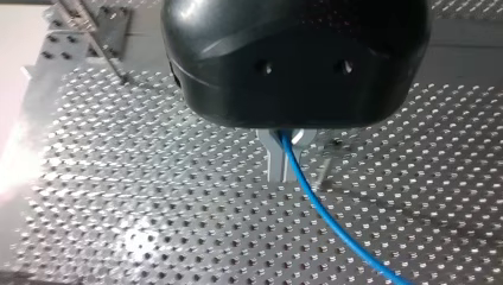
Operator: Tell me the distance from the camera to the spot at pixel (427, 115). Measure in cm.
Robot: 47.8 cm
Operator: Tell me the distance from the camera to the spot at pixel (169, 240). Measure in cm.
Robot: 42.8 cm
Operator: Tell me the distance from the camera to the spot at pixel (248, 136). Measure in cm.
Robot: 47.6 cm
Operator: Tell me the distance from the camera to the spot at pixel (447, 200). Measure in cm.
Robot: 43.3 cm
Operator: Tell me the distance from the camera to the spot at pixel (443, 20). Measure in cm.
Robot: 53.9 cm
